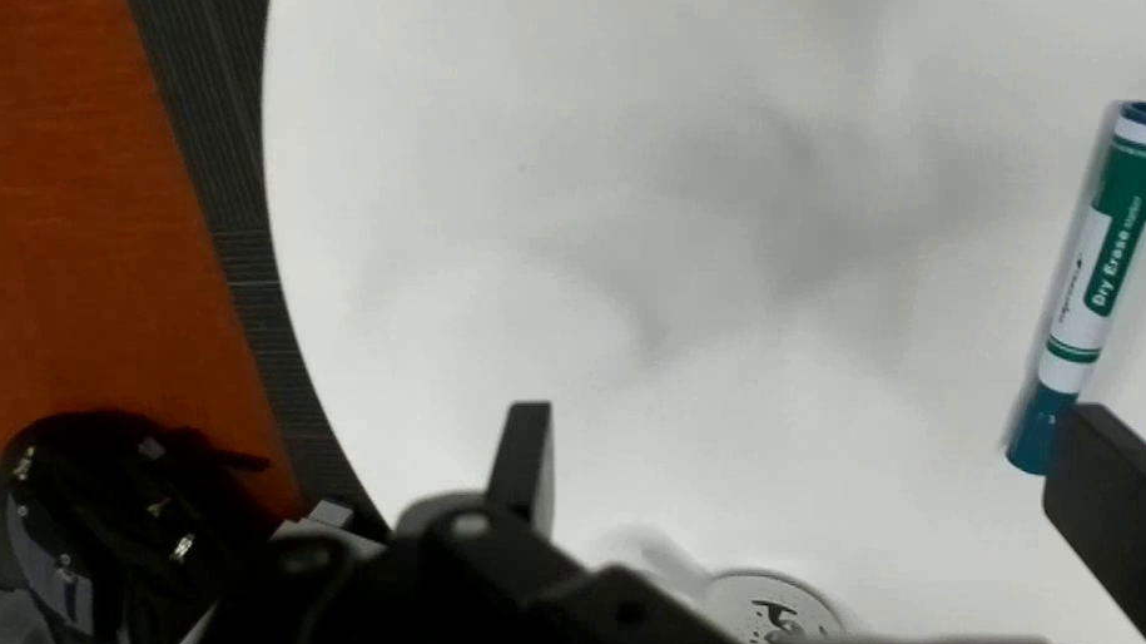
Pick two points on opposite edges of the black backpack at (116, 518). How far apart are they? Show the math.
Physical size ≈ 37.3 cm
Edge pixels: (46, 608), (186, 430)
Apparent size = √((186 − 46)² + (608 − 430)²) = 226 px
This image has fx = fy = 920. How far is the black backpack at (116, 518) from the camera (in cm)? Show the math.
Depth = focal length × physical size ÷ apparent size = 920 × 37.3 ÷ 226 = 151.8 cm
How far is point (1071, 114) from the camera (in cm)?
28.4
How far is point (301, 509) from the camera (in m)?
1.549
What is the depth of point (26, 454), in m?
1.470
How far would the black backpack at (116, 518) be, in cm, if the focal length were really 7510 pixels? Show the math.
Depth = focal length × physical size ÷ apparent size = 7510 × 37.3 ÷ 226 = 1239.5 cm
